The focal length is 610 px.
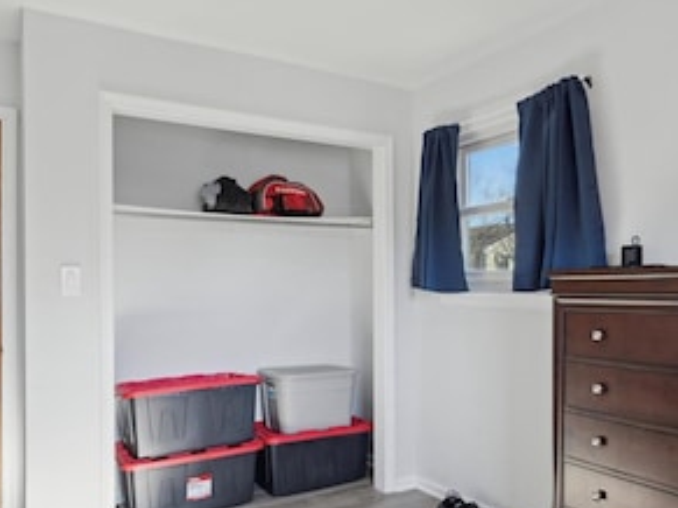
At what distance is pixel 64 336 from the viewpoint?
2675 mm

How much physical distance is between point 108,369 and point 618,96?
99.1 inches

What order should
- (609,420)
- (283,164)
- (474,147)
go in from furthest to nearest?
(283,164), (474,147), (609,420)

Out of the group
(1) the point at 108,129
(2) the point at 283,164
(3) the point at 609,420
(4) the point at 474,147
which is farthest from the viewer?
(2) the point at 283,164

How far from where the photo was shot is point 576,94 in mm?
2621

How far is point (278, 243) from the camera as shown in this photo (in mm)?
4068

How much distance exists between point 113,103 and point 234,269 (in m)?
1.37

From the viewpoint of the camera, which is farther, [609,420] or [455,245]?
[455,245]

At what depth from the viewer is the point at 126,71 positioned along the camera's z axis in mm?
2898

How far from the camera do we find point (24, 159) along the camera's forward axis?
2660mm

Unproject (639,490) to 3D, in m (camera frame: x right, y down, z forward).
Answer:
(0.98, 0.78, 1.94)

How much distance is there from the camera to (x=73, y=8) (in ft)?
8.94

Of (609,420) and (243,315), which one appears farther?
(243,315)

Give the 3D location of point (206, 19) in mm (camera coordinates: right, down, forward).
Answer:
(-602, -1055, 2861)

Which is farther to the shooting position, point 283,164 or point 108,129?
point 283,164

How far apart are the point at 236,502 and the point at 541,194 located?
2302 mm

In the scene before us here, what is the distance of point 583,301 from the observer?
7.12ft

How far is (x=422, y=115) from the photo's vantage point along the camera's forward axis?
3.69m

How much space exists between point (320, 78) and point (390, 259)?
111 cm

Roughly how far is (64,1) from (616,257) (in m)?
2.55

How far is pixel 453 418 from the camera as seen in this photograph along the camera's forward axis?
3.40m

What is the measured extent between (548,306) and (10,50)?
9.35 feet

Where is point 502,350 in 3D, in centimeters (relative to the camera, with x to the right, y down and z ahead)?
(84, 51, 310)
